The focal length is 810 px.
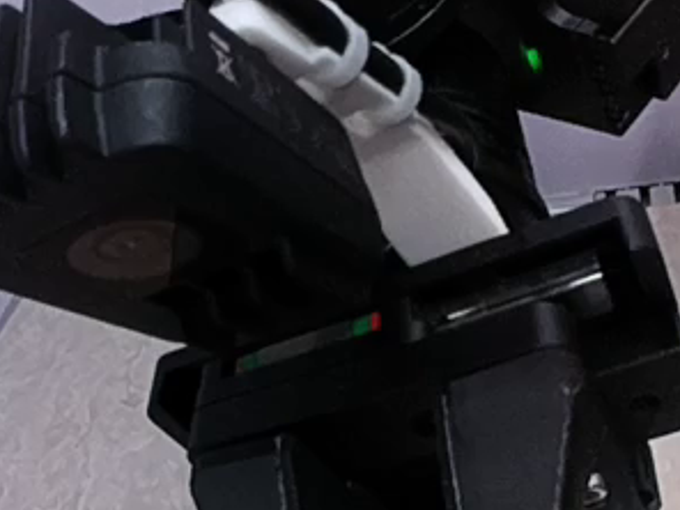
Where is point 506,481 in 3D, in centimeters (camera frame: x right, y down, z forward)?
(2.3, 3.1, 10.8)

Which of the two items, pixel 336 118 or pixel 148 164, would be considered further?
pixel 336 118

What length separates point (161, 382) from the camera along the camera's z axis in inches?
6.32

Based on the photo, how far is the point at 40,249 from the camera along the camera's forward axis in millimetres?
84

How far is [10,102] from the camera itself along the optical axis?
0.075m

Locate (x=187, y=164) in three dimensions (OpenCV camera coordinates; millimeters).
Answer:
(-14, -9, 75)

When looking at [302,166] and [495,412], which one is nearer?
[302,166]

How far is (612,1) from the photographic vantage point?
7.03 inches

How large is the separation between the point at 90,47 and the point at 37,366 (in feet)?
2.453

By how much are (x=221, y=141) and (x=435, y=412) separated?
6.0 centimetres

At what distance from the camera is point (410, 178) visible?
129 millimetres

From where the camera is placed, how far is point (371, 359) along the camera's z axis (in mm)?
131

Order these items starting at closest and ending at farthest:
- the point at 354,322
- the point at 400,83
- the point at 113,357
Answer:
the point at 400,83
the point at 354,322
the point at 113,357

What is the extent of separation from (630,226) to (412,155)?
37mm

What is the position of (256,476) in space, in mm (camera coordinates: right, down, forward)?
(-14, 37, 131)

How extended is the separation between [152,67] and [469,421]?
0.229 feet

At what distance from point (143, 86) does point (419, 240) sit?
0.075m

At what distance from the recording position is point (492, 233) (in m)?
0.139

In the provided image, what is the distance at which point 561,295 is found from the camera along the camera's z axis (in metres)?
0.130

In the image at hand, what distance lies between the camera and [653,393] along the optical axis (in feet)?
0.443

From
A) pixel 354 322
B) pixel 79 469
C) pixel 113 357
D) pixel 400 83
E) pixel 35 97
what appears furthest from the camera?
pixel 113 357

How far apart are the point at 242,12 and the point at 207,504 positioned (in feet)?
0.271

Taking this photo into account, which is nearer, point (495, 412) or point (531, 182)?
point (495, 412)
